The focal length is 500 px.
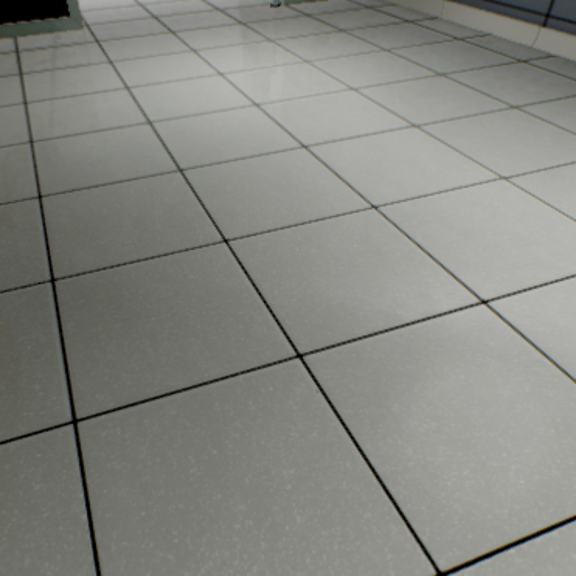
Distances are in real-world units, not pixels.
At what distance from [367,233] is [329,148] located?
60cm

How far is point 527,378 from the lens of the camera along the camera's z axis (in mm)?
1110

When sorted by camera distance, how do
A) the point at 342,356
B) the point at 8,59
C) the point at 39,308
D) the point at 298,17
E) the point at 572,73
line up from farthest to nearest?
the point at 298,17 > the point at 8,59 > the point at 572,73 > the point at 39,308 > the point at 342,356

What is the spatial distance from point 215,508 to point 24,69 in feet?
9.45

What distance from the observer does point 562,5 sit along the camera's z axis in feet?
9.52

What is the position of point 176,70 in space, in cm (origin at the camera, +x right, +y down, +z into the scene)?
(-62, -118, 274)

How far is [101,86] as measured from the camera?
254 cm

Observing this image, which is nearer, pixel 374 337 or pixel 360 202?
pixel 374 337

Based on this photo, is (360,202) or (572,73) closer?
(360,202)

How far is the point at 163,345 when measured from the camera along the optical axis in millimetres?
1124

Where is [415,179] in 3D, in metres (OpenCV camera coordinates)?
(0.42, -0.37, 1.81)

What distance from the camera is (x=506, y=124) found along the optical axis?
2.20 m

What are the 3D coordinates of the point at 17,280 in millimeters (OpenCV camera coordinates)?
(-743, -21, 1286)

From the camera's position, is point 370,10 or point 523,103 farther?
point 370,10

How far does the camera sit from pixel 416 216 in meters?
1.61

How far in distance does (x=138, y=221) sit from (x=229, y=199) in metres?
0.31

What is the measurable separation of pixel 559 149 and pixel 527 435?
1397 mm

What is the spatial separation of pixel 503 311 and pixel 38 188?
151cm

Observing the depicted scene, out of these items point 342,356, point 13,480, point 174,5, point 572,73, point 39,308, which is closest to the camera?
point 13,480

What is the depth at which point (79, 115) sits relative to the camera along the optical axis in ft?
7.29

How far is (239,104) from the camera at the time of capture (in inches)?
92.5

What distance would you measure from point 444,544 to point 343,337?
0.49 meters

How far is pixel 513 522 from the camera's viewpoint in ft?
2.80
